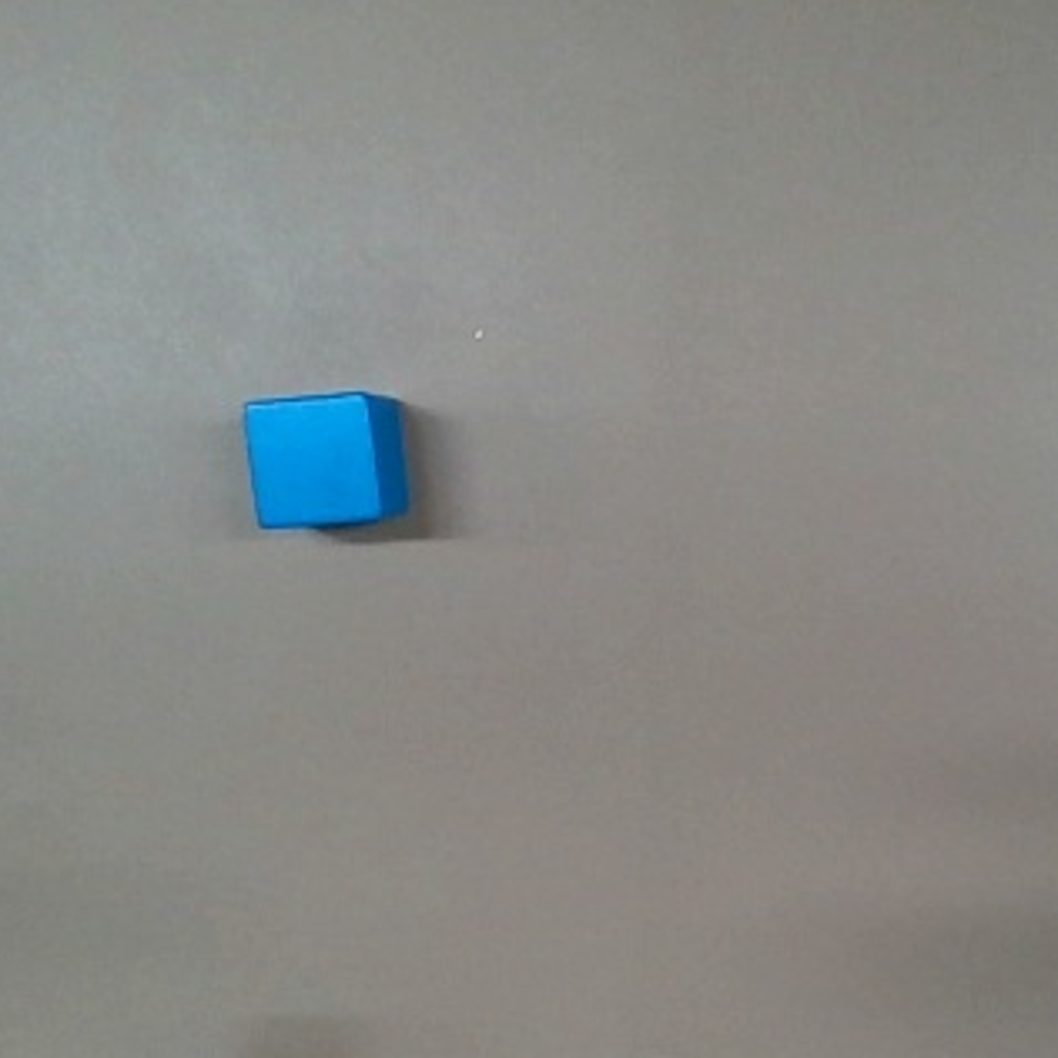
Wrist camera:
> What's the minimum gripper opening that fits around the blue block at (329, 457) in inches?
Roughly 2.2 inches.
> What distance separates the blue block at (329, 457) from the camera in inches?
Roughly 19.3 inches.
